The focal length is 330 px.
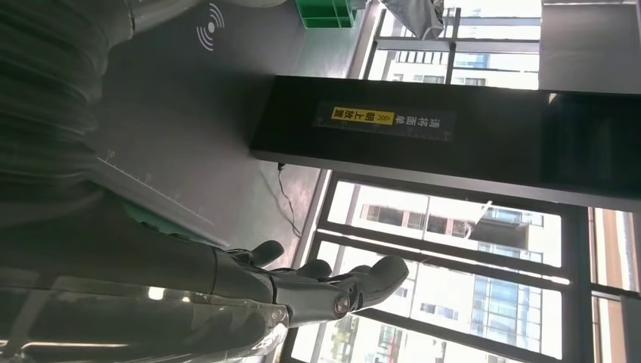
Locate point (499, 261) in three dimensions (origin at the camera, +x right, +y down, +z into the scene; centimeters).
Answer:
(152.5, 63.9, 273.9)

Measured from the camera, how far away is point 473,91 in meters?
0.450

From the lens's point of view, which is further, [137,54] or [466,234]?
[466,234]

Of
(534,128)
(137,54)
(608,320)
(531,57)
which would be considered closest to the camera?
(137,54)

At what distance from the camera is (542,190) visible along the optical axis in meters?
0.388

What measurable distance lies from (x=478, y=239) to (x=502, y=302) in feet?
1.784

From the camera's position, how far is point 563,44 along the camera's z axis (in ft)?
9.619

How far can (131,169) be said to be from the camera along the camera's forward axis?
12.41 inches

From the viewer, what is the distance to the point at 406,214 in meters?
3.218

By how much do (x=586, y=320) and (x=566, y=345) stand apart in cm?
22.9

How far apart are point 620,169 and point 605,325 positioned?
272.8 centimetres

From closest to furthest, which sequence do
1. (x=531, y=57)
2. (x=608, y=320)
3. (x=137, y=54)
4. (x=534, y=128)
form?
1. (x=137, y=54)
2. (x=534, y=128)
3. (x=608, y=320)
4. (x=531, y=57)

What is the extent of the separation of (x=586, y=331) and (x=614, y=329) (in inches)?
6.98

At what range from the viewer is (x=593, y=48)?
110.27 inches

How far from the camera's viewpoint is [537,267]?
102.82 inches

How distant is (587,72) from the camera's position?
106.64 inches

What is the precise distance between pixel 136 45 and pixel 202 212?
0.217 metres

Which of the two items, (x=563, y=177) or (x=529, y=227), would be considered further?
(x=529, y=227)

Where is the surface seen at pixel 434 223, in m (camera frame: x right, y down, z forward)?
(1.092, 0.357, 3.085)

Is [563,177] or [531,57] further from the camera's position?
[531,57]

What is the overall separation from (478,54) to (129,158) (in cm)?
378.1

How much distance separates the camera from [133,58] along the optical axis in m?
0.292

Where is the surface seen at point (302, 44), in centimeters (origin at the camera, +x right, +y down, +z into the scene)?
(-3.3, -28.0, 64.1)
